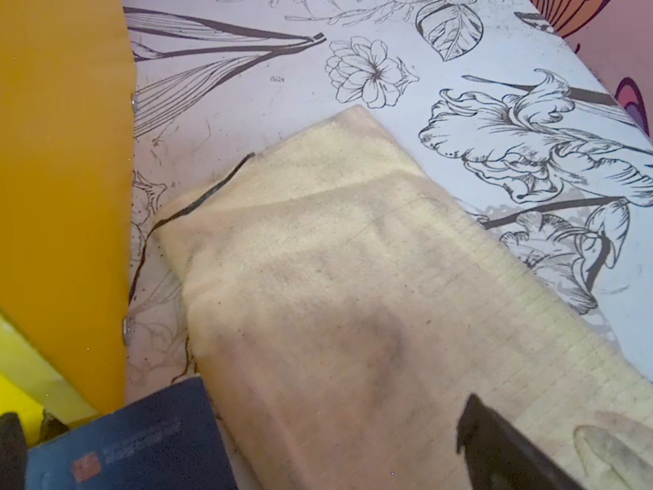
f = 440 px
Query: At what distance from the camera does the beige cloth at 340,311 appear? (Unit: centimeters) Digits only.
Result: 18.8
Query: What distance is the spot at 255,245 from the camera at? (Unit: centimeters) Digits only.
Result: 19.3
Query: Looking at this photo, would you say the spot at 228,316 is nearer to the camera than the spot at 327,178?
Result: yes
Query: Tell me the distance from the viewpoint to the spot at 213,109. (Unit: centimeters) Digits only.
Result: 24.5
